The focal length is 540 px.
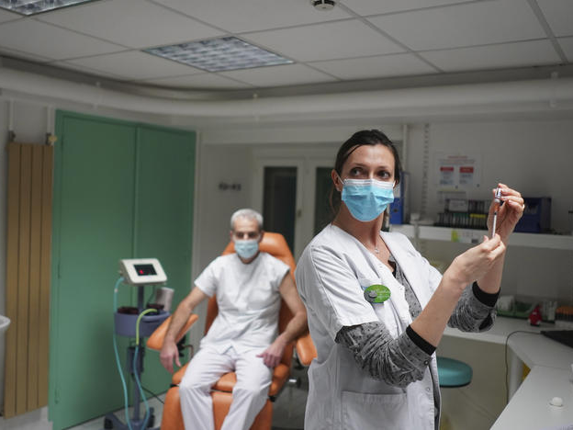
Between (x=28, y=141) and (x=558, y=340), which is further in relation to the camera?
(x=28, y=141)

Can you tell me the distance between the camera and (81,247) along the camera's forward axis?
346 centimetres

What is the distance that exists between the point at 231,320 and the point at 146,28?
65.2 inches

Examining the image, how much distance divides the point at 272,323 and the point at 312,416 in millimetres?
1784

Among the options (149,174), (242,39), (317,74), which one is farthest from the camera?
(149,174)

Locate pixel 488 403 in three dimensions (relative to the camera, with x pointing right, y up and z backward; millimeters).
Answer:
(1236, -1152, -3279)

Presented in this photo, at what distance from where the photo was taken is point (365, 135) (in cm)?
143

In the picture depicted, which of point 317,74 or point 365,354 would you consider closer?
point 365,354

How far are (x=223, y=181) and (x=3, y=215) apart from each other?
1829 mm

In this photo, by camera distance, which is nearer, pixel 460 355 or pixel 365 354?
pixel 365 354

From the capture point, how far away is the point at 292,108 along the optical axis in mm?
3232

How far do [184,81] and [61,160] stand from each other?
2.93ft

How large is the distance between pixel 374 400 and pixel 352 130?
257 cm

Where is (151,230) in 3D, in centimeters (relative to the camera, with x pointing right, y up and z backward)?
(-98, -11, -392)

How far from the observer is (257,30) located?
7.42 ft

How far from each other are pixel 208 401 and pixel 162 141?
199cm

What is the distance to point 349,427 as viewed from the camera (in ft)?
4.32

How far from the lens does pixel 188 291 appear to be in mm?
4272

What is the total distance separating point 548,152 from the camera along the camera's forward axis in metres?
3.07

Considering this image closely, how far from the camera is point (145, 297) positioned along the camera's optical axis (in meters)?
3.89

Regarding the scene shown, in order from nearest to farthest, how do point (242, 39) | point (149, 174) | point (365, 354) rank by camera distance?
point (365, 354) → point (242, 39) → point (149, 174)

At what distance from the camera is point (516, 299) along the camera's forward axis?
3216mm

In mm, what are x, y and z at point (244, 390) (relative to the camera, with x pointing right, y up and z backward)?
(-210, -881, -2712)
